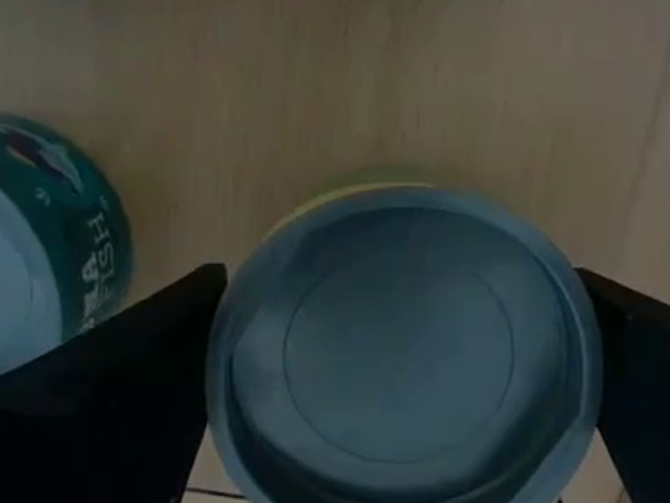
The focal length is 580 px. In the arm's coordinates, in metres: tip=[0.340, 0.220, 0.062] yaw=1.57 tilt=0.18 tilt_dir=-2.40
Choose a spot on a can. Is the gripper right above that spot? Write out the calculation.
Can: at (401, 345)
Going straight down, the gripper lands at: (408, 298)
Offset right in the picture ~ -0.001 m
Offset up in the picture ~ -0.003 m
Picture right, in the arm's axes = (cos(yaw), sin(yaw)) = (cos(1.57), sin(1.57)) = (0.001, 1.000)
Picture up, in the arm's axes = (-sin(yaw), cos(yaw)) = (-1.000, 0.001)
Move = offset right * picture right + offset up * picture up = -0.001 * (0.001, 1.000) + (-0.003) * (-1.000, 0.001) = (0.003, -0.001) m
Goal = tip + move = (0.340, 0.220) + (0.003, -0.001) = (0.343, 0.219) m
Length of the move = sqrt(0.003**2 + (-0.001)**2) = 0.003 m
Lined up (within 0.02 m)? 0.003 < 0.02, so yes
